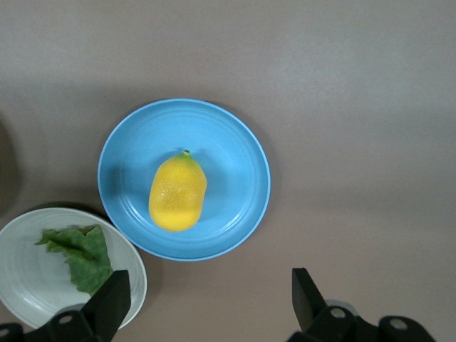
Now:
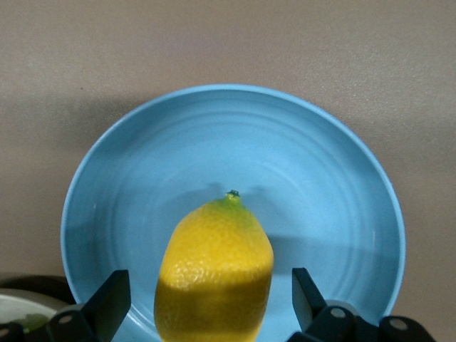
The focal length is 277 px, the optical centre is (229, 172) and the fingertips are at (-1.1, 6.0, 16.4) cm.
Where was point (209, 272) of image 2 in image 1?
[174, 184]
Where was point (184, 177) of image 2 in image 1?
[162, 144]
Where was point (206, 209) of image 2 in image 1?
[173, 158]
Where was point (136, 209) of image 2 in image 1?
[136, 160]
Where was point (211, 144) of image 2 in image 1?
[177, 127]
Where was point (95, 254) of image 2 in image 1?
[114, 183]
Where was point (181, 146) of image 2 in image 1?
[160, 128]
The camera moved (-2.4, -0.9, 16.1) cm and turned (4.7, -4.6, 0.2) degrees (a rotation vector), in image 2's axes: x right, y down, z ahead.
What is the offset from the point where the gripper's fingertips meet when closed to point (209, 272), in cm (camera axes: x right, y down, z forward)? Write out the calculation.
Same point in image 1: (174, 184)
Lens distortion: small
Without the rotation = (174, 184) rotated by (-4.7, 4.6, -0.2) degrees = (197, 207)
Parallax in y = 207 - 272 = -65 px
Pixels from centre = 207 - 172 = 35 px
Depth = (focal length × move down - pixels from centre × move ahead) / parallax = (277 × (-0.9) - 35 × 16.1) / (-65) = (-249.3 - 563.5) / (-65) = -812.8 / (-65) = 12.5 cm
Right of the camera = (x - centre x) × depth / focal length = (209 - 229) × 12.5 / 277 = -0.9 cm
Down from the camera = (y - centre y) × depth / focal length = (272 - 172) × 12.5 / 277 = 4.5 cm
From the fingertips = (right, down, depth) - fingertips = (-0.9, 4.5, 12.5) - (-1.1, 6.0, 16.4) = (0.2, -1.5, -3.9) cm
Would closing now pinch that exact spot? no
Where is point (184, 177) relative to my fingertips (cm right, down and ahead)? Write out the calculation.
Same point in image 1: (162, 144)
Lens distortion: small
Without the rotation = (162, 144) rotated by (-4.7, 4.6, -0.2) degrees = (185, 167)
Parallax in y = 167 - 177 = -10 px
Pixels from centre = 167 - 172 = -5 px
Depth = (focal length × move down - pixels from centre × move ahead) / parallax = (277 × (-0.9) - (-5) × 16.1) / (-10) = (-249.3 - (-80.5)) / (-10) = -168.8 / (-10) = 16.9 cm
Right of the camera = (x - centre x) × depth / focal length = (184 - 229) × 16.9 / 277 = -2.7 cm
Down from the camera = (y - centre y) × depth / focal length = (177 - 172) × 16.9 / 277 = 0.3 cm
From the fingertips = (right, down, depth) - fingertips = (-2.7, 0.3, 16.9) - (-1.1, 6.0, 16.4) = (-1.6, -5.7, 0.5) cm
Would closing now pinch that exact spot? no
